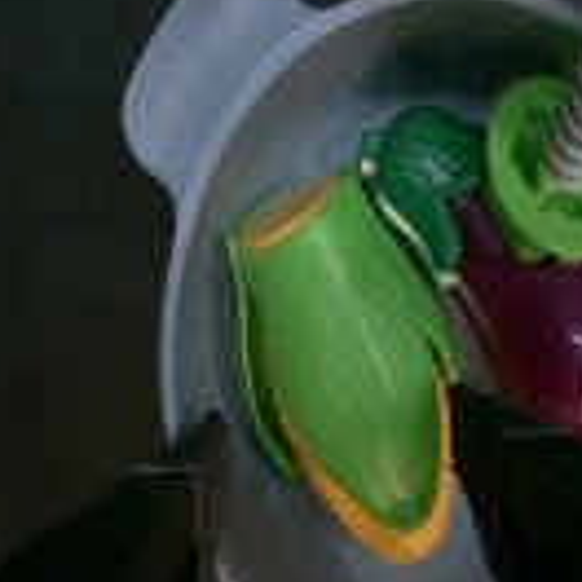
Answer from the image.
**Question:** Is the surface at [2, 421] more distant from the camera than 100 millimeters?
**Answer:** Yes

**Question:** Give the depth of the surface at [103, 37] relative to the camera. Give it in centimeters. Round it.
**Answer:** 18 centimeters

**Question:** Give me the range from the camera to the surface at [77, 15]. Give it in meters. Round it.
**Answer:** 0.18 meters

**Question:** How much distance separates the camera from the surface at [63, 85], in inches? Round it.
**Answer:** 7 inches

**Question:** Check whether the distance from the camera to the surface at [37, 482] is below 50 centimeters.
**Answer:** Yes

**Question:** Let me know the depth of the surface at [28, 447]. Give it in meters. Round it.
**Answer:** 0.20 meters

